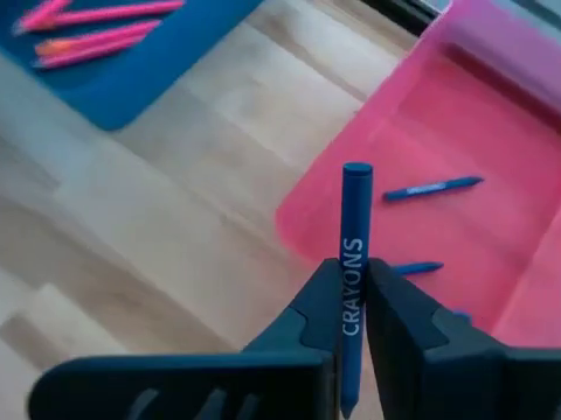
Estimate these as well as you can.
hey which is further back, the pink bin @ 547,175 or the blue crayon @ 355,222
the pink bin
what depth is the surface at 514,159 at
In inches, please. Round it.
12in
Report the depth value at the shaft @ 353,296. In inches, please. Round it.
4in
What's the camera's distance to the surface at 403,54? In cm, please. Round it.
35cm
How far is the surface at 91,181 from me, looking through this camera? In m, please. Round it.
0.31m
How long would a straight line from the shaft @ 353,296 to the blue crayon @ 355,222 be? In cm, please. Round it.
2cm
